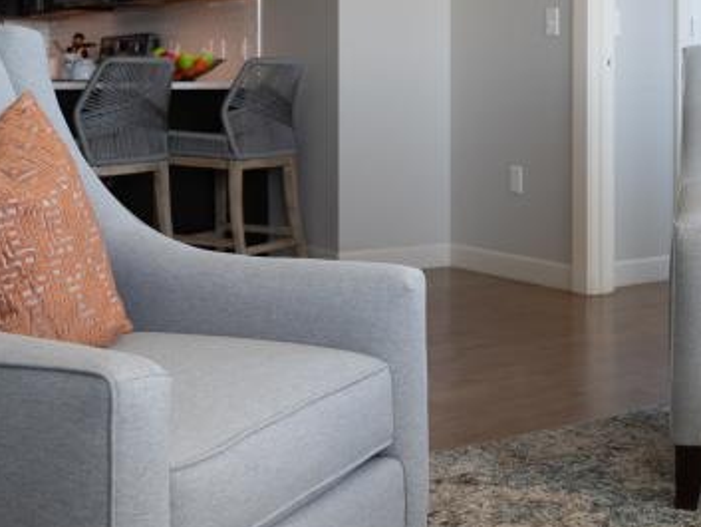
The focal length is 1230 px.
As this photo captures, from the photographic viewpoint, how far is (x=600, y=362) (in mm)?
3644

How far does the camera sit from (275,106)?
5539mm

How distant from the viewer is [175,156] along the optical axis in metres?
5.72

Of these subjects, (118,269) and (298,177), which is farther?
(298,177)

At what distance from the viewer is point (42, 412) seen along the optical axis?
1.17m

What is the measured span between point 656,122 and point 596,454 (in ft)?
9.96

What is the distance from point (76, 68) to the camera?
238 inches

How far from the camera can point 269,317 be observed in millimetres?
1791

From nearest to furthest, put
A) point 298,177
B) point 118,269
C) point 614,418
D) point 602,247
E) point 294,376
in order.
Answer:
1. point 294,376
2. point 118,269
3. point 614,418
4. point 602,247
5. point 298,177

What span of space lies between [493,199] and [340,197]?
694 millimetres

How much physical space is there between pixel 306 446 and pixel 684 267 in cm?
108

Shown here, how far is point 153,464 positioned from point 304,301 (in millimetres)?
614

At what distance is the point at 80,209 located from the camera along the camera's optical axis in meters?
1.69

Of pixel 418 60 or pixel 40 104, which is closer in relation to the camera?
pixel 40 104

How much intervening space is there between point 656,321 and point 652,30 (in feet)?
5.12

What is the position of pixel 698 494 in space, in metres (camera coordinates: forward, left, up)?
(2.31, -0.65, -0.43)

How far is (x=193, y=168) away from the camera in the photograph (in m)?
6.13

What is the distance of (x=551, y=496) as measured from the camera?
2389mm

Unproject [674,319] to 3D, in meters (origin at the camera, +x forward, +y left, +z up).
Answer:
(2.30, -0.61, -0.11)

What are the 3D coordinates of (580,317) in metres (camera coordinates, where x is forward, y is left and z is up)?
(4.45, -0.84, -0.19)

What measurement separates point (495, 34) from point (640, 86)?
0.68 m

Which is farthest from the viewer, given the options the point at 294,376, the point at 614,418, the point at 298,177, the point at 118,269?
the point at 298,177
